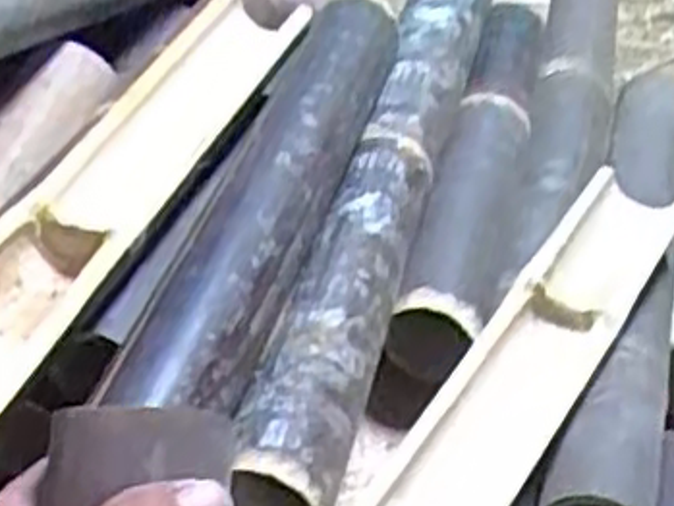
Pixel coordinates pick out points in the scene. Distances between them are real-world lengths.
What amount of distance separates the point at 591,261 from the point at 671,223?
6.5cm

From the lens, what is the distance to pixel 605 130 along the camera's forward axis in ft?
3.237

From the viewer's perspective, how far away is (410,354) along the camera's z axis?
722 mm

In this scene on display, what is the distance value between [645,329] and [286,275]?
0.780 ft

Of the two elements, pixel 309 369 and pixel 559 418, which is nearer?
pixel 309 369

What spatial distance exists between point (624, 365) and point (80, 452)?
42.1cm

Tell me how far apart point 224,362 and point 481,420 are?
0.560ft

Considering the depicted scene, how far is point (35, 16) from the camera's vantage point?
87.8 cm

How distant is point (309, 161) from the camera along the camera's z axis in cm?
70.5

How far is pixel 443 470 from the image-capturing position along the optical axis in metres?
0.655

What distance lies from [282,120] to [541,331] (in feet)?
0.645

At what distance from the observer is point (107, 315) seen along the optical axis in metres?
0.615

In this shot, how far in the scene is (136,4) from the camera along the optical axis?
988mm

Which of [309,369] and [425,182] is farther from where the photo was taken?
[425,182]

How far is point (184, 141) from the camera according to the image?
771 millimetres

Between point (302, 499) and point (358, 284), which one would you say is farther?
point (358, 284)

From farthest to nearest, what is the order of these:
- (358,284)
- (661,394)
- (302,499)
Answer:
(661,394) > (358,284) > (302,499)

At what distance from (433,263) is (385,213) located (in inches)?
1.94

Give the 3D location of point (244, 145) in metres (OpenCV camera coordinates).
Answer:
(-0.054, -0.063, 0.721)

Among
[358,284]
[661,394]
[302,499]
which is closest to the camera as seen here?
[302,499]

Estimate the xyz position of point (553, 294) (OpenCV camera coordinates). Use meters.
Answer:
(0.131, 0.025, 0.748)

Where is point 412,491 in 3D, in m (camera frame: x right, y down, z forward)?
(0.039, 0.124, 0.642)

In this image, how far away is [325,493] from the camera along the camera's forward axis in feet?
1.880
